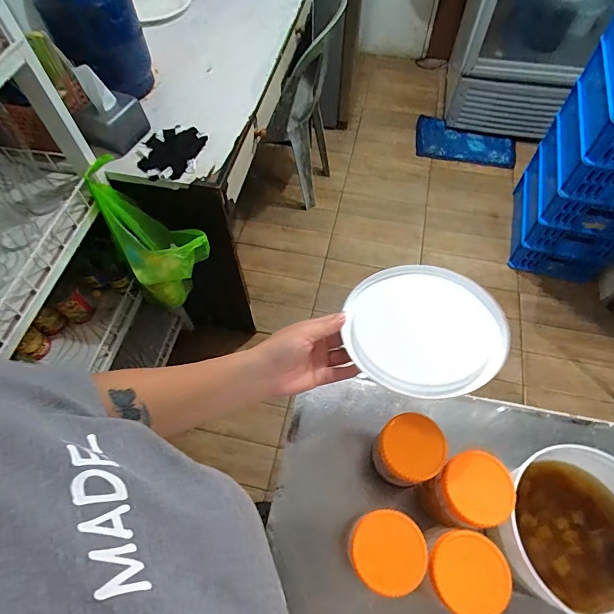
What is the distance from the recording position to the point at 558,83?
5.931 feet

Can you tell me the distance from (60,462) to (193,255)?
2.364 feet

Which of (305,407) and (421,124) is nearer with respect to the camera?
(305,407)

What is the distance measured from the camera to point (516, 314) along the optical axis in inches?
63.74

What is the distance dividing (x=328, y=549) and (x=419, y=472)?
212mm

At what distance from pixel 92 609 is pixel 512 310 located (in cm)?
173.5

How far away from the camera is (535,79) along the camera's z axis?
1817 millimetres

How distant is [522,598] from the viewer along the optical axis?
0.520 m

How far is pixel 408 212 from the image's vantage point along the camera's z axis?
190.6 centimetres

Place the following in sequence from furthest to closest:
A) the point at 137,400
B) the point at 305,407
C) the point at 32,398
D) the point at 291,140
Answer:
the point at 291,140 > the point at 305,407 > the point at 137,400 > the point at 32,398

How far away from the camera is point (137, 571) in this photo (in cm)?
20.9

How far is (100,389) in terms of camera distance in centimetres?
38.2

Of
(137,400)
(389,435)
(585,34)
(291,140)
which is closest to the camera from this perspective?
(137,400)

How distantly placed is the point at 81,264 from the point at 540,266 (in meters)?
1.702

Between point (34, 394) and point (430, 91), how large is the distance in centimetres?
265.5

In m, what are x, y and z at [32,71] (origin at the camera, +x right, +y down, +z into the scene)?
(-0.484, -0.415, 0.698)

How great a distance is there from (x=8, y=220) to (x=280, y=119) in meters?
0.922

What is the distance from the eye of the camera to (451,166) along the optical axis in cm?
200.8

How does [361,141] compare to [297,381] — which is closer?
[297,381]

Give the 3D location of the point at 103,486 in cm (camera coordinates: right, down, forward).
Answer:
(-11.7, 10.3, 22.7)

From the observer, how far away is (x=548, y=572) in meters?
0.459

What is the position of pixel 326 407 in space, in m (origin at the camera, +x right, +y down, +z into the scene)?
(0.029, 0.148, 0.585)

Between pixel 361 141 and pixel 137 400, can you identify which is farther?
pixel 361 141
